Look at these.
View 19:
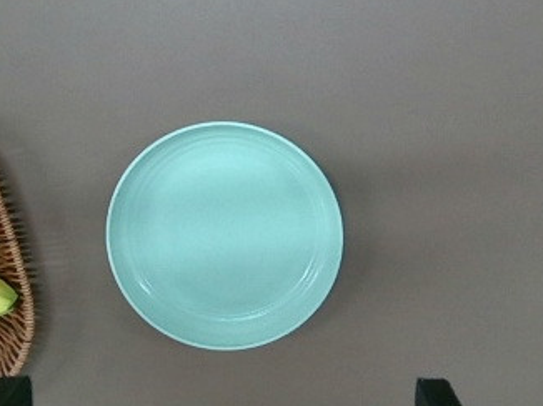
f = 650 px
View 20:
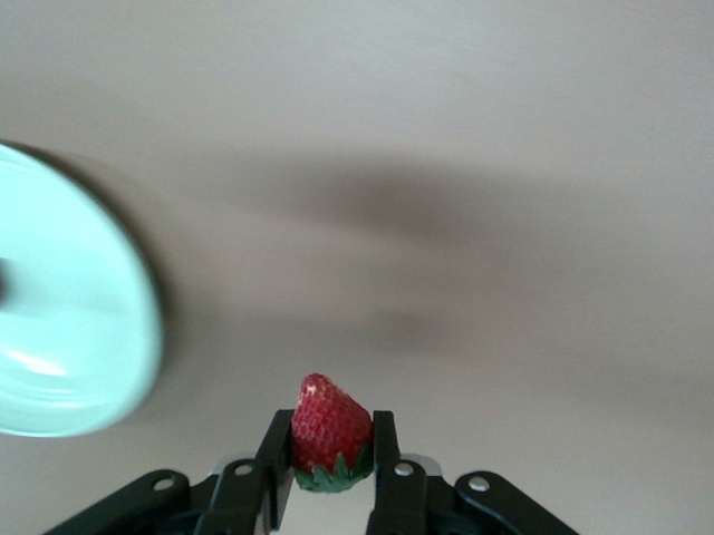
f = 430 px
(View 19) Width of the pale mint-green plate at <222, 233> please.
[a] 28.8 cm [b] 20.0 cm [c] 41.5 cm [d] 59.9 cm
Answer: [b]
